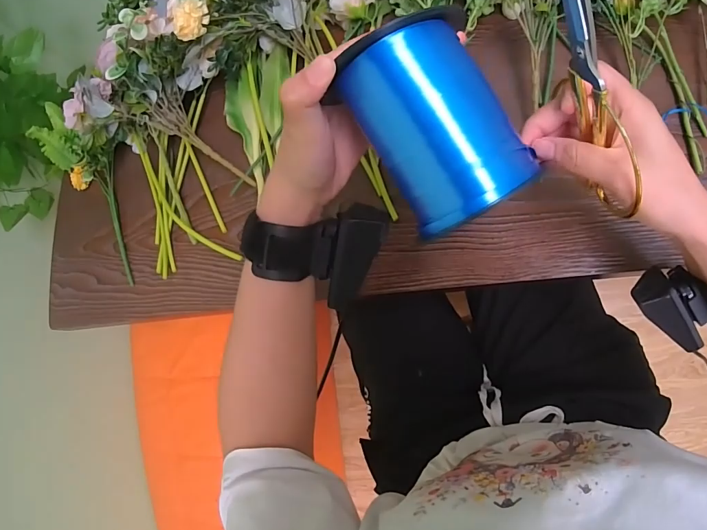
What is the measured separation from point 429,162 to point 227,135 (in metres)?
0.330

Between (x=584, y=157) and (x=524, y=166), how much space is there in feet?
0.119

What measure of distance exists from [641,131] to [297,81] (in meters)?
0.171

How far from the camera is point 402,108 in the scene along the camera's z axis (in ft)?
0.639

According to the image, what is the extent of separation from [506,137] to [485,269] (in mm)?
152

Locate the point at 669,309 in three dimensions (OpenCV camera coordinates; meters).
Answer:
(0.198, 0.025, 0.213)

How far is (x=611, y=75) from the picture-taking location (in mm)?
181

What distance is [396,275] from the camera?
34.7 centimetres

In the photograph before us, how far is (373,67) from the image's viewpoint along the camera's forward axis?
193mm

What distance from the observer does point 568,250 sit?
30.3 centimetres

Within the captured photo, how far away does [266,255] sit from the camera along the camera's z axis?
25.8 centimetres

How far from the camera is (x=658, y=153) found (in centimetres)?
16.9

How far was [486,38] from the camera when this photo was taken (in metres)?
0.361

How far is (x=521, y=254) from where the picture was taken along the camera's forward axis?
12.50 inches

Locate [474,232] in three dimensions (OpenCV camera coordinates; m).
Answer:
(0.097, -0.027, 0.332)

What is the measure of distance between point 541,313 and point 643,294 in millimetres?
244

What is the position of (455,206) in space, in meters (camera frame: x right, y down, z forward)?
(0.048, -0.028, 0.198)
